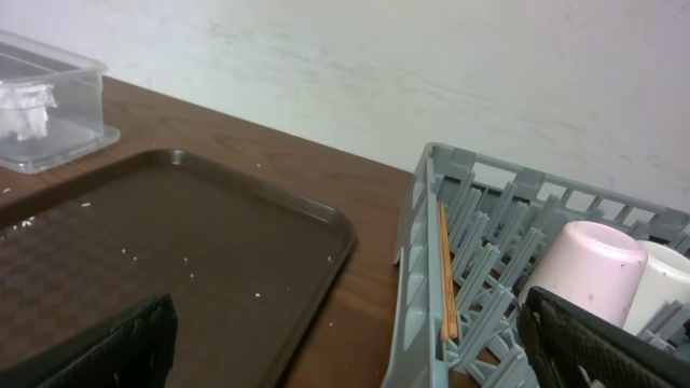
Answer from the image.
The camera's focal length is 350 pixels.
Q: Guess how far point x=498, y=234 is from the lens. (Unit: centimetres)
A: 47.7
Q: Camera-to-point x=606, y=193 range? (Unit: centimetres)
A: 45.7
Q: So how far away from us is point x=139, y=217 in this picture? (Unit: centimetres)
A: 36.1
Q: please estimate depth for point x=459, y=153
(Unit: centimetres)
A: 47.8
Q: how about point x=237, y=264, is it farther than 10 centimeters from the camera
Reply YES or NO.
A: YES
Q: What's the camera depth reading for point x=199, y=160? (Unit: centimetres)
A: 46.8
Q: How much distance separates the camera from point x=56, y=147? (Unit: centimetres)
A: 42.3
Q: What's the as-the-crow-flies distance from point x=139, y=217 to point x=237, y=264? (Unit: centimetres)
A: 12.1
